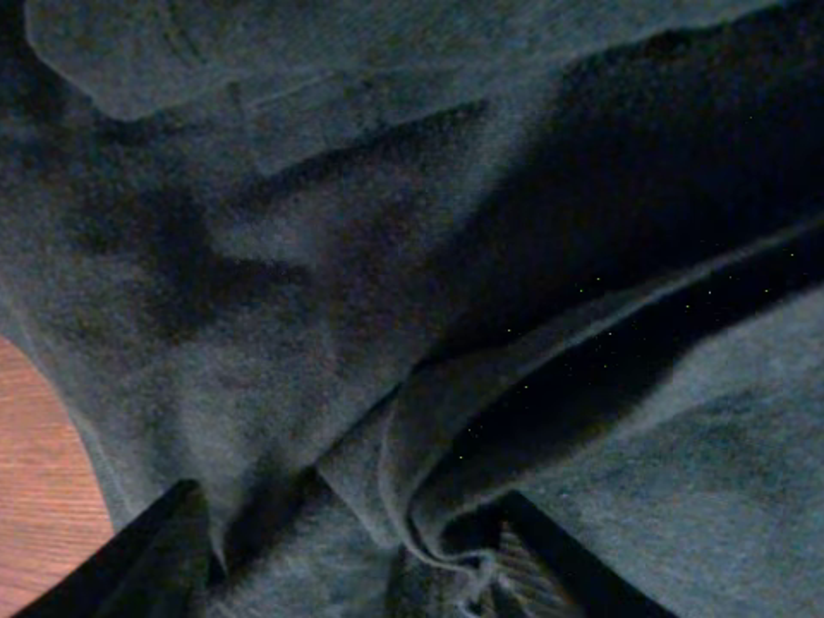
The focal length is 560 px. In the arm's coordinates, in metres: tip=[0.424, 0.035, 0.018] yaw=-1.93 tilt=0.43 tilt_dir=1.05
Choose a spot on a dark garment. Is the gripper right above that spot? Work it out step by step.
Dark garment: pixel (421, 260)
Spot straight below the gripper: (353, 488)
Offset right in the picture ≈ 0.008 m
Offset up in the picture ≈ 0.041 m
Picture right, in the arm's axes = (cos(yaw), sin(yaw)) = (cos(-1.93), sin(-1.93)) = (-0.352, -0.936)
Picture up, in the arm's axes = (-sin(yaw), cos(yaw)) = (0.936, -0.352)
Move = offset right × picture right + offset up × picture up = 0.008 × (-0.352, -0.936) + 0.041 × (0.936, -0.352) = (0.036, -0.022) m
Target = tip + move = (0.424, 0.035) + (0.036, -0.022) = (0.460, 0.013) m
Length of the move = √(0.036² + (-0.022)²) = 0.042 m
Lined up (within 0.02 m)? 0.042 ≥ 0.02, so no
